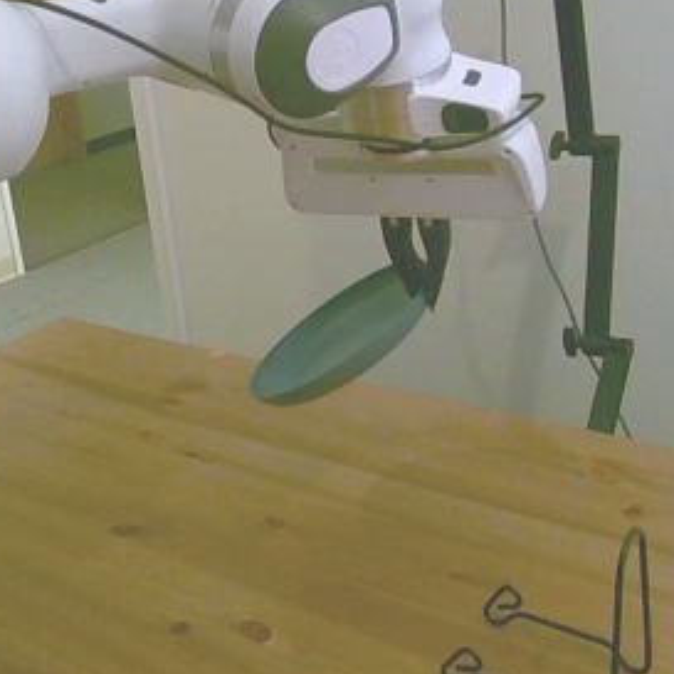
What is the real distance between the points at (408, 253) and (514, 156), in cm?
13.6
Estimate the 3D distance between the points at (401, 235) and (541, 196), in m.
0.12
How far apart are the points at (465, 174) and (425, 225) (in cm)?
6.5
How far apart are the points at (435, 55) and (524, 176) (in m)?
0.10
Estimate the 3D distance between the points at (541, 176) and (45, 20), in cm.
36.1
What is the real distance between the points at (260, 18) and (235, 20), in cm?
2.1
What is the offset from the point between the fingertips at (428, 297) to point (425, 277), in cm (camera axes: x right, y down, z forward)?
-0.8, -1.8, -2.4
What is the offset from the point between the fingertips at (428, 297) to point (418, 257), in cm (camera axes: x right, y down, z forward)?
-1.3, -3.4, -2.3
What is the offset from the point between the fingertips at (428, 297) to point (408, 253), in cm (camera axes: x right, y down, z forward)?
-2.3, -3.8, -3.0
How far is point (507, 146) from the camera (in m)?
0.66
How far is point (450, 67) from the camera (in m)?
0.68
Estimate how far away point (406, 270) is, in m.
0.78
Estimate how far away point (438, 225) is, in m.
0.74
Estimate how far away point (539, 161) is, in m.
0.68
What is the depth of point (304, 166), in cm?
76.1
